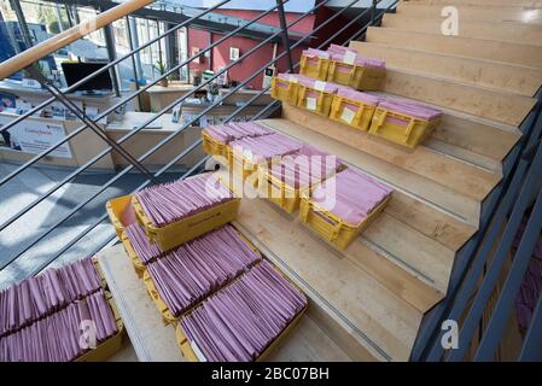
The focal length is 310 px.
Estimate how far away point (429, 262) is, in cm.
107.0
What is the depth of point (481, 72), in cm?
141.1
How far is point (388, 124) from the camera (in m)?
1.239
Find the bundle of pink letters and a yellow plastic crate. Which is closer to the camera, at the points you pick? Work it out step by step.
Bundle of pink letters: at (200, 268), depth ≈ 109.4 cm
Yellow plastic crate: at (262, 356), depth ≈ 91.6 cm
Depths: 91.6 < 109.4
Closer to the camera: yellow plastic crate
